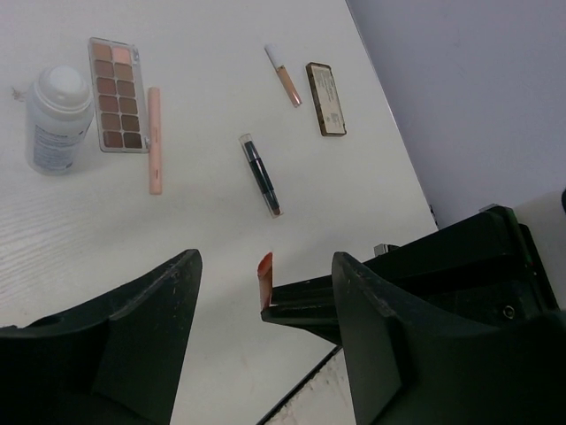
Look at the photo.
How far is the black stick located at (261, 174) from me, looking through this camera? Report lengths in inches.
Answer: 18.8 inches
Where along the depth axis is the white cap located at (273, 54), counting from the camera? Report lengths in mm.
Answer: 543 millimeters
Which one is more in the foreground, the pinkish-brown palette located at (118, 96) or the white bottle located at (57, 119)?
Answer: The white bottle
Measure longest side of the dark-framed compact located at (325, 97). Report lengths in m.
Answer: 0.129 meters
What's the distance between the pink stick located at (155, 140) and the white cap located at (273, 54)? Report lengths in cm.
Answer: 25.9 centimeters
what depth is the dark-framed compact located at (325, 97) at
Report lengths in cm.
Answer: 58.7 centimeters
